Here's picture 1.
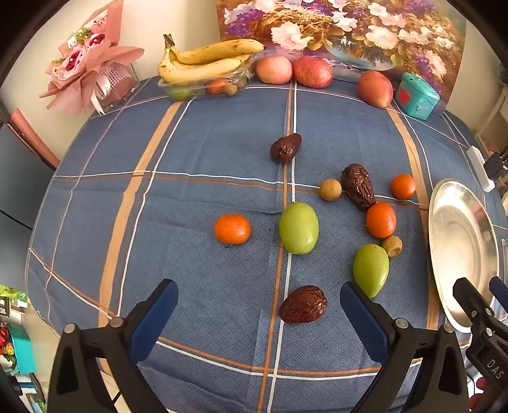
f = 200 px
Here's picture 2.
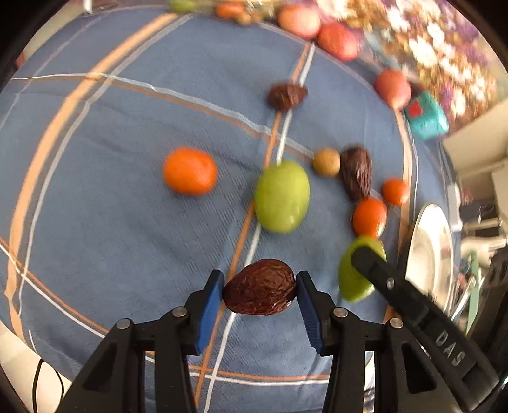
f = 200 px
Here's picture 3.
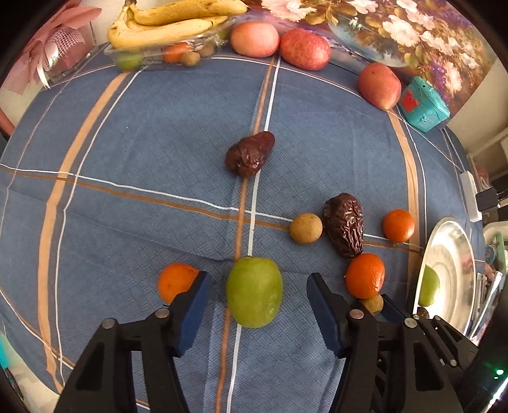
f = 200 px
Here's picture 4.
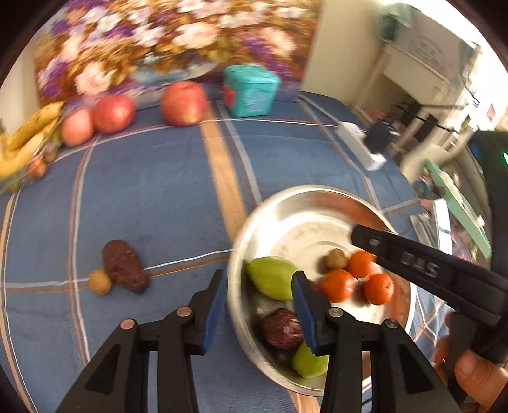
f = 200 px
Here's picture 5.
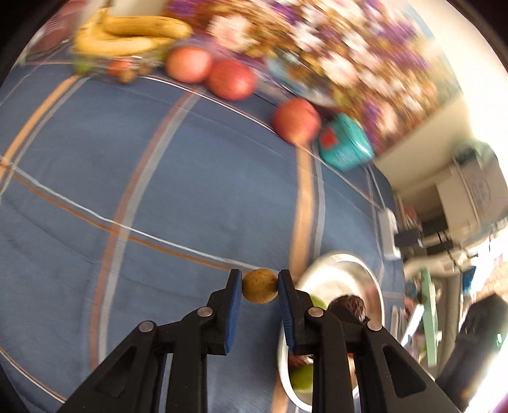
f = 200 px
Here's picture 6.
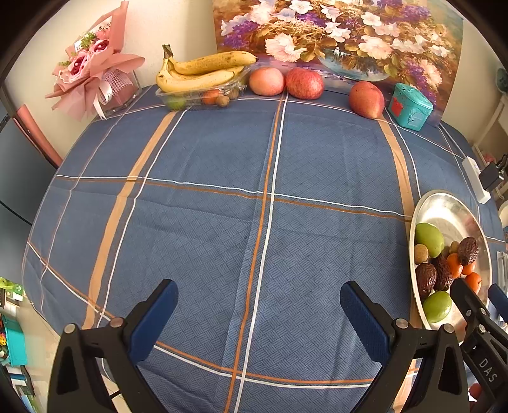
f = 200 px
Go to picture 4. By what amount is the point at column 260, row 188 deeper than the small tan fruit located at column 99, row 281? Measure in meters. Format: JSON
{"result_m": 0.10}
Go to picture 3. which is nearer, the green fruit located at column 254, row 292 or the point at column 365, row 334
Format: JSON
{"result": "point at column 365, row 334"}
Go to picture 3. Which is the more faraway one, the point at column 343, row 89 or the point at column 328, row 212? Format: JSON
{"result": "point at column 343, row 89"}
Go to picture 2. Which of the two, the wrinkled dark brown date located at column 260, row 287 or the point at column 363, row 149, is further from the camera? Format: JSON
{"result": "point at column 363, row 149"}
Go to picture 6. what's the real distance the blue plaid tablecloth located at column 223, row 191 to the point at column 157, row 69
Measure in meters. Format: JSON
{"result_m": 0.52}
